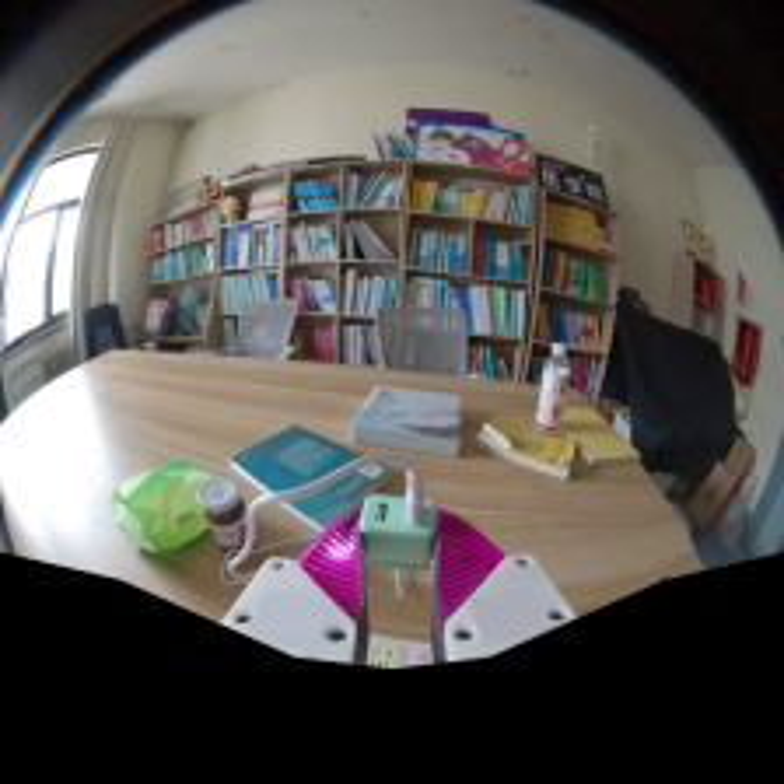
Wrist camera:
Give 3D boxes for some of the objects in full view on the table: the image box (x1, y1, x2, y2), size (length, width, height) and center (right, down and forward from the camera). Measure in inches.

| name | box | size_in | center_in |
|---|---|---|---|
| brown jar | [196, 476, 245, 550] | [2.1, 2.0, 3.8] | [-8.1, 6.4, 12.5] |

